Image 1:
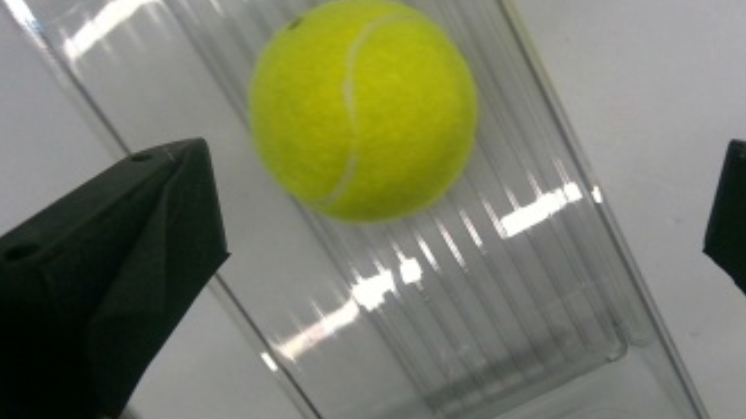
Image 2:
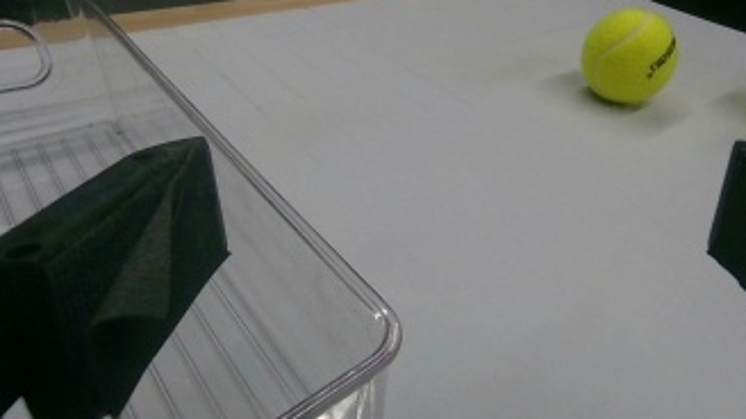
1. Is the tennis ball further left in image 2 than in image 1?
no
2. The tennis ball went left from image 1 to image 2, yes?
no
